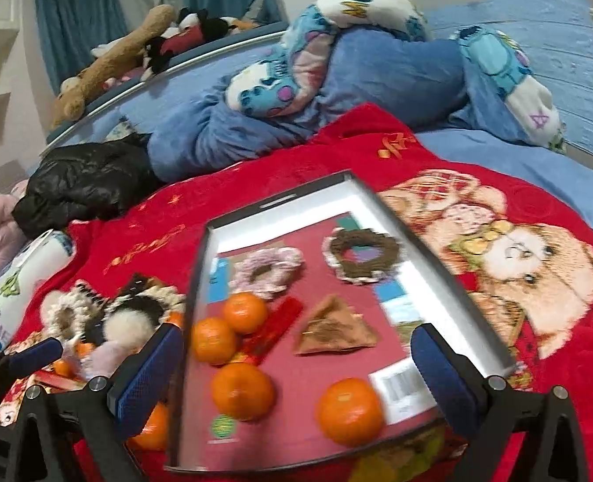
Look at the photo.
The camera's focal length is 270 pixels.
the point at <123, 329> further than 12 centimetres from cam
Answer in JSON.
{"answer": true}

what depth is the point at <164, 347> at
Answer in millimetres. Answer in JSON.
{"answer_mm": 88}

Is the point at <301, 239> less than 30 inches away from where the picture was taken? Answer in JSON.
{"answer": true}

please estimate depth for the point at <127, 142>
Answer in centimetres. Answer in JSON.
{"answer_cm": 85.1}

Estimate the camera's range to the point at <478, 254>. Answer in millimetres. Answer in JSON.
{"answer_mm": 209}

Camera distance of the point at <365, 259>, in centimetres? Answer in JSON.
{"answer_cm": 25.2}

